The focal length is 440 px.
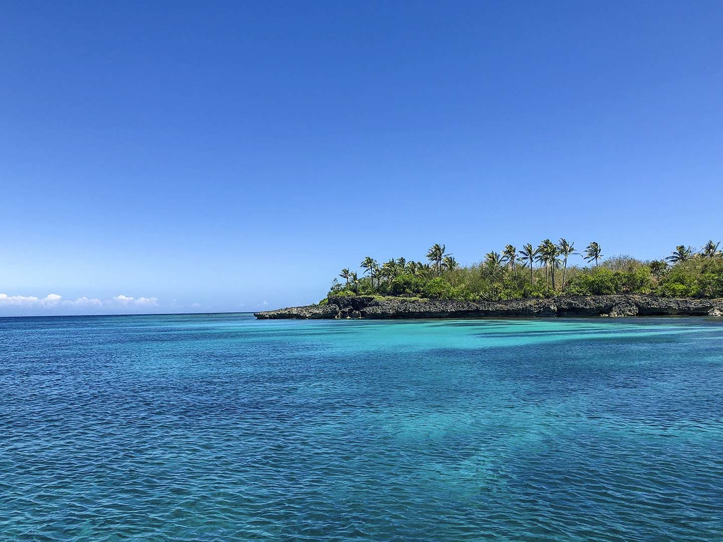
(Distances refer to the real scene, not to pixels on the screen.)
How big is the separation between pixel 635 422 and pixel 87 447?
23.0m

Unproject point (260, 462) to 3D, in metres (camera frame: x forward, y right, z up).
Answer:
(15.40, -3.56, -6.76)

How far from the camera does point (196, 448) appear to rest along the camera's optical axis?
17125mm

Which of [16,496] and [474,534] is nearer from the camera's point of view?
[474,534]

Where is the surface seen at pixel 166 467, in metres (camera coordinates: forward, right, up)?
(15.13, -6.75, -6.82)

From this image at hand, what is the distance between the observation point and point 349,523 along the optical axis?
439 inches

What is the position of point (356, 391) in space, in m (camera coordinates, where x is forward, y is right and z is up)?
(27.28, -0.30, -7.50)

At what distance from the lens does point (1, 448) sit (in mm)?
17547

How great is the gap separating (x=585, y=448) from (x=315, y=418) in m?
11.5

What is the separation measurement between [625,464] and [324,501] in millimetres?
9963

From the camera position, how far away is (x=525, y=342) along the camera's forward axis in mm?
56406

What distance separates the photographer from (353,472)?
14391 millimetres

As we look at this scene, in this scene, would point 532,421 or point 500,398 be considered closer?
point 532,421

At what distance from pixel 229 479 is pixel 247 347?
4878 centimetres

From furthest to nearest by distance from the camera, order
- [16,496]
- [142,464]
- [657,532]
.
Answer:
[142,464] → [16,496] → [657,532]

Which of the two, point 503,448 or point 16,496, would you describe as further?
point 503,448

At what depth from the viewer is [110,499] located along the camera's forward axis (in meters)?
12.9

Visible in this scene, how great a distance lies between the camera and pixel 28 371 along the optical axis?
129 feet

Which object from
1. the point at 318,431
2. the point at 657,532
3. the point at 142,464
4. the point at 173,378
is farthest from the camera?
the point at 173,378

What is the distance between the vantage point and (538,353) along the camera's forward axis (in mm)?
44281

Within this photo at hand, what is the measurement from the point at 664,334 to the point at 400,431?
60.1 metres

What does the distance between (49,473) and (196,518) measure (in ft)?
23.0

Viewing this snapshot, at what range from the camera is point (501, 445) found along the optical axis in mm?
16625
